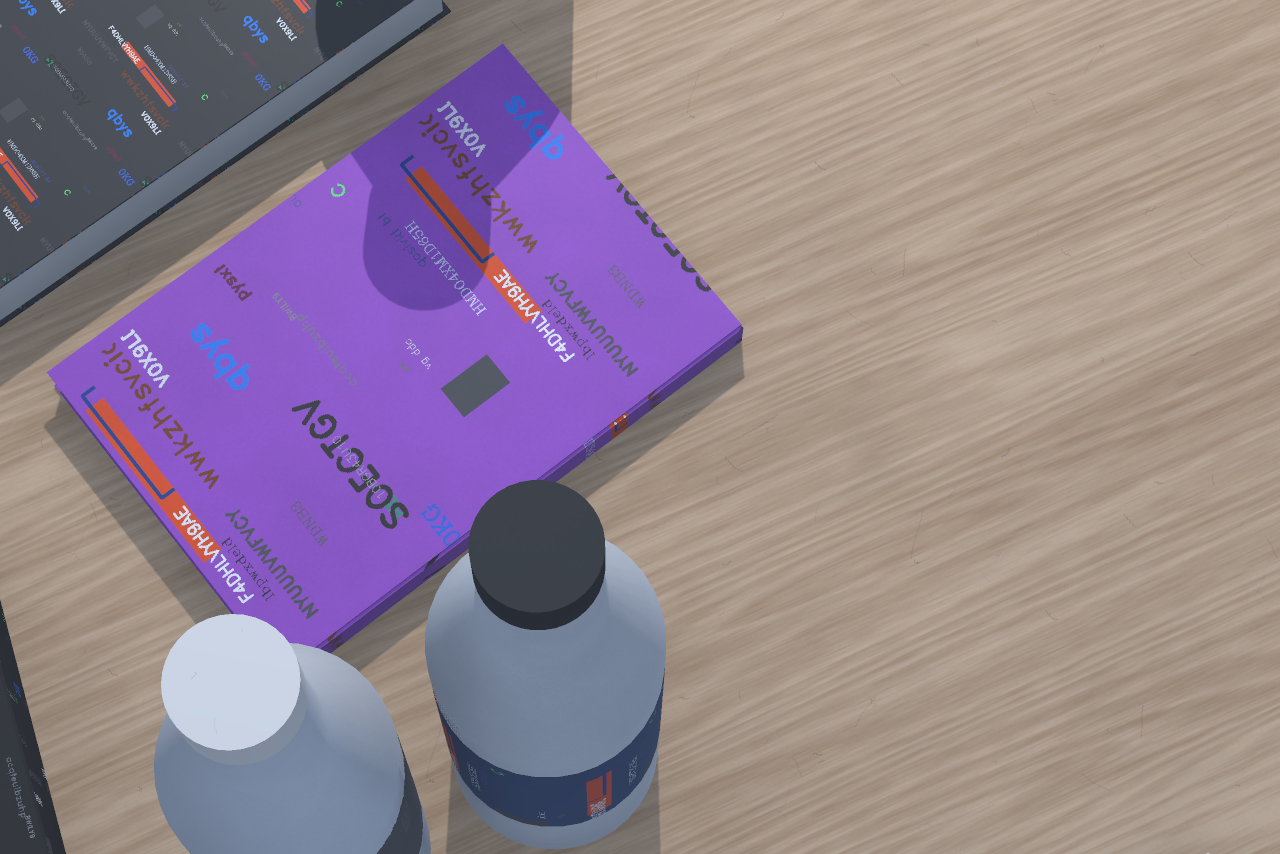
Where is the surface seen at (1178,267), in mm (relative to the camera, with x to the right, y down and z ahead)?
(165, -49, 925)

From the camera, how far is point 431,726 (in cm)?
88.1

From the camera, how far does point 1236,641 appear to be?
891 millimetres

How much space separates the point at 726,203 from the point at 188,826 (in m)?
0.297

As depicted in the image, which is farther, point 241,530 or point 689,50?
point 689,50

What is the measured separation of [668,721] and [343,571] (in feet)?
0.344

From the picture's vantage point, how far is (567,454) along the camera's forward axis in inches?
35.08

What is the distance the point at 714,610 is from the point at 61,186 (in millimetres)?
233

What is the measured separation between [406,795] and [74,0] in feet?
0.962

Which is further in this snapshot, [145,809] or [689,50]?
[689,50]

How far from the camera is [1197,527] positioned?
35.46 inches

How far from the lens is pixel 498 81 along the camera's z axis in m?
0.926

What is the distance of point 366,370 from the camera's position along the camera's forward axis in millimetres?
898

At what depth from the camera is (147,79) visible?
0.912 meters

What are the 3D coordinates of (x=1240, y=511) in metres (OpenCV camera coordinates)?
(0.180, 0.025, 0.902)

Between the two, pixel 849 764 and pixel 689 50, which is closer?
pixel 849 764

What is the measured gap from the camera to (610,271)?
90.8 centimetres
